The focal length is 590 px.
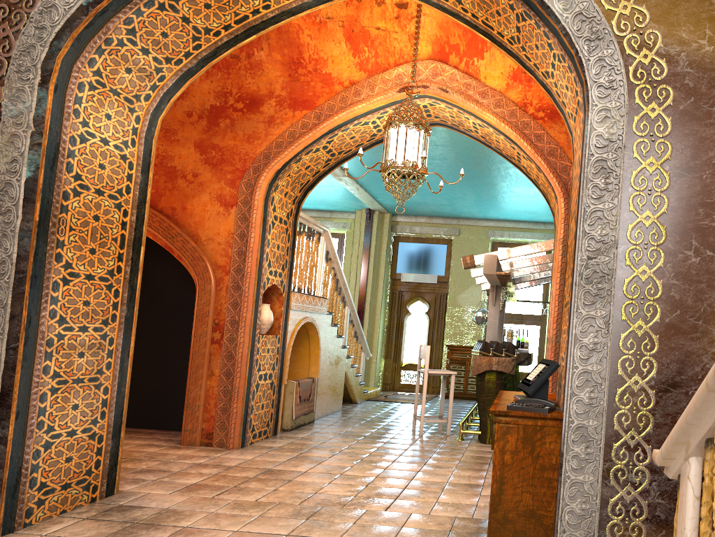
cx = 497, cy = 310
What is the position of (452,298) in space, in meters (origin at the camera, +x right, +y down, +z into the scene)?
(-1.22, -0.32, 14.83)

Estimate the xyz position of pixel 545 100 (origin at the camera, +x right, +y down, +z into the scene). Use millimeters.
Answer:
(488, -2498, 7055)

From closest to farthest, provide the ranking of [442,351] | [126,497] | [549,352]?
[126,497], [549,352], [442,351]

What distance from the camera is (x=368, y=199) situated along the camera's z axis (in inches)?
522

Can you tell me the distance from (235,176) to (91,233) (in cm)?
293

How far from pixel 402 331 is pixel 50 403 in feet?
35.9

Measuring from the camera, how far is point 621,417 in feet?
12.1

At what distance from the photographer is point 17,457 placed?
3.95 m

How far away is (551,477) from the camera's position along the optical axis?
12.4ft

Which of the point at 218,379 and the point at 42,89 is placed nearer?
the point at 42,89

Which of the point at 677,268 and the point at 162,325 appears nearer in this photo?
the point at 677,268

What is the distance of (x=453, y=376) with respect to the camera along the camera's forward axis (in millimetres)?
8997

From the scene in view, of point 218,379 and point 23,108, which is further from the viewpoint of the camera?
point 218,379

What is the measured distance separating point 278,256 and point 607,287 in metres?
5.46

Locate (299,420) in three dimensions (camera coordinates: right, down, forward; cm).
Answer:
(-294, 161, 877)

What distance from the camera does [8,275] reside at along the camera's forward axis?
381cm

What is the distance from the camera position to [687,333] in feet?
12.2

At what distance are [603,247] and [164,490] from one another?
428cm

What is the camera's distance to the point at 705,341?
3.70 metres

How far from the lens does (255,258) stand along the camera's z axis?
280 inches

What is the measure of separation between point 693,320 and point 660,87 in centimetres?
150

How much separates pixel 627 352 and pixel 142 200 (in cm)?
420

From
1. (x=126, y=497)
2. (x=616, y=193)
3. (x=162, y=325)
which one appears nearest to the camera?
(x=616, y=193)
